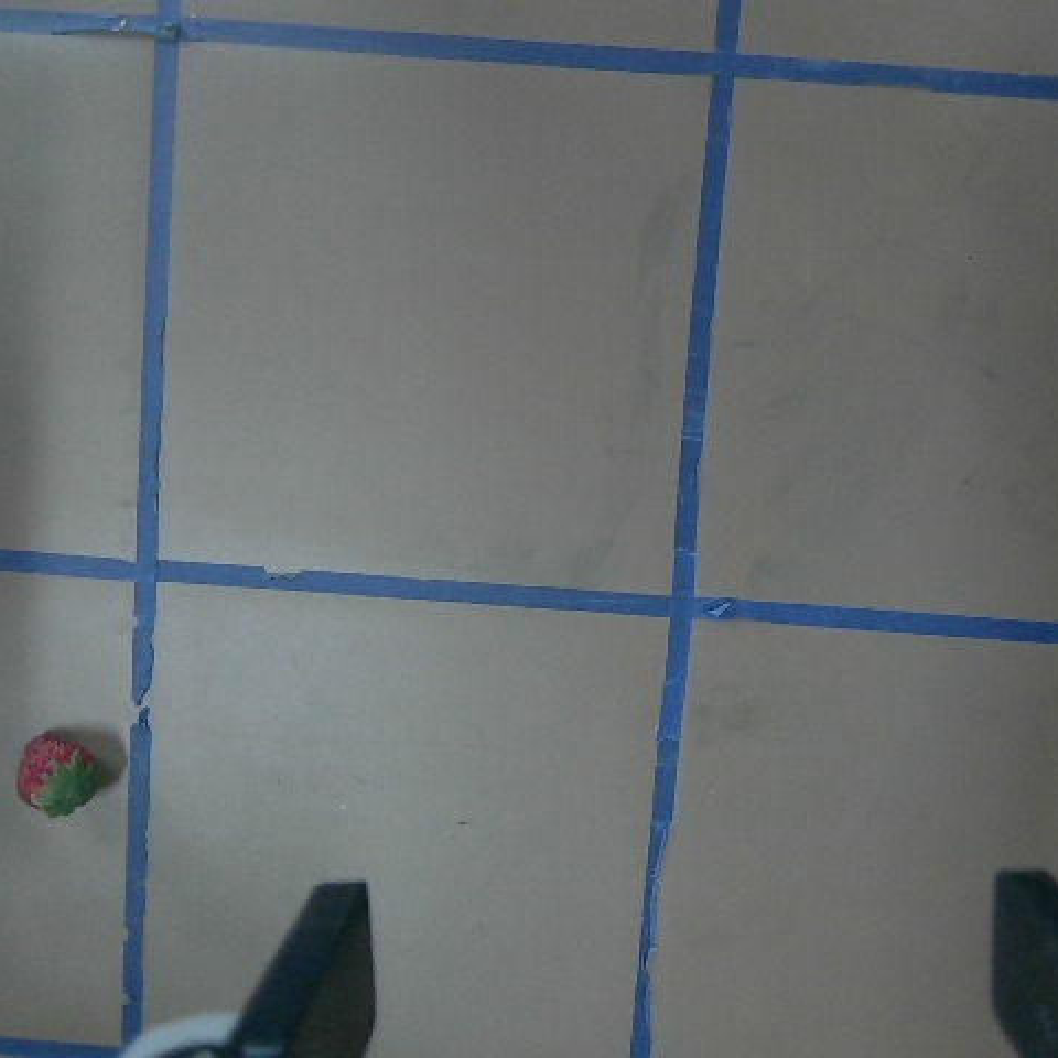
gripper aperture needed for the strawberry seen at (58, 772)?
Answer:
3.2 cm
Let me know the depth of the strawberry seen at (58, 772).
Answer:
45.2 cm
